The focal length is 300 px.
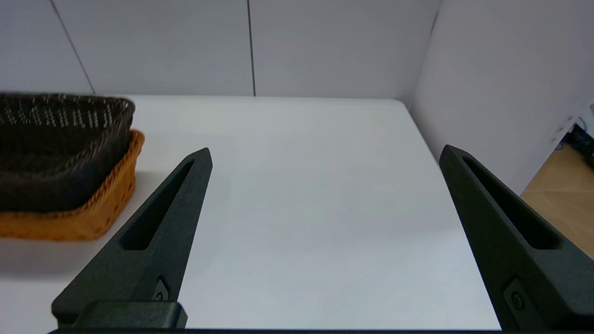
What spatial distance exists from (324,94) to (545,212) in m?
1.461

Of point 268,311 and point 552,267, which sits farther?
point 268,311

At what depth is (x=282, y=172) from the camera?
51.5cm

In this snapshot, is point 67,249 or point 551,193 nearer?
point 67,249

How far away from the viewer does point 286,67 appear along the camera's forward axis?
0.675m

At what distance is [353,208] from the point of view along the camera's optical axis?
17.94 inches

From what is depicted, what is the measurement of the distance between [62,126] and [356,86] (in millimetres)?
574

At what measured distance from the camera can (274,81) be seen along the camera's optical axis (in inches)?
27.50

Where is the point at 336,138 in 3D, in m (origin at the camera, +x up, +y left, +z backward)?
(0.060, -0.077, -0.598)

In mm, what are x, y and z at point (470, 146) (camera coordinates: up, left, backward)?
(37, -280, -482)

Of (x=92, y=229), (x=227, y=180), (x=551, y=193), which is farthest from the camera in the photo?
(x=551, y=193)

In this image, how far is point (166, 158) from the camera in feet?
1.758

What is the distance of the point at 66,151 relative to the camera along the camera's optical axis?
48.4 cm

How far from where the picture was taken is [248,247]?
0.397 meters

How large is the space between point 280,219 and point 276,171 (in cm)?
10.6

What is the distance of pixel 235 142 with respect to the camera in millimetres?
578

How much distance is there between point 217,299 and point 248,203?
0.151 m
